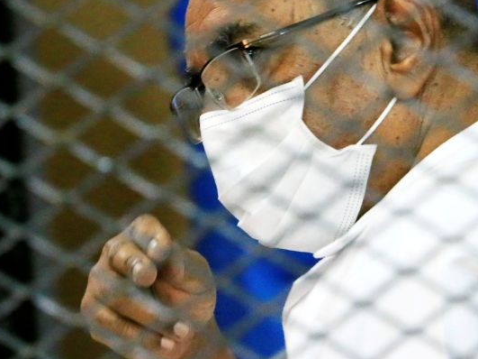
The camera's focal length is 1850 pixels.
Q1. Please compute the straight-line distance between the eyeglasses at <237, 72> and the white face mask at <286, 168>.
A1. About 7.3 cm.

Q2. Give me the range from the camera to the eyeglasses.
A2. About 114.5 cm.

